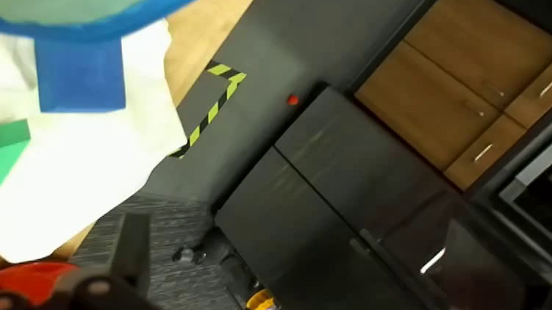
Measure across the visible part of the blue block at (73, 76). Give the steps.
Physical size ≈ 8.5 cm
Edges: (37, 76), (123, 76)
Apparent size = 123 − 37 = 86 px
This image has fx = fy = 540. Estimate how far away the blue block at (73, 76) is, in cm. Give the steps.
Distance from the camera = focal length × physical size / apparent size = 540 × 8.5 / 86 = 53.4 cm
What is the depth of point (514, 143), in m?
2.265
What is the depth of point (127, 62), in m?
0.585
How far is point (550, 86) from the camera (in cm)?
218.9
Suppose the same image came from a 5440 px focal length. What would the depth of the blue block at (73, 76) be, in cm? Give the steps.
Distance from the camera = focal length × physical size / apparent size = 5440 × 8.5 / 86 = 537.7 cm
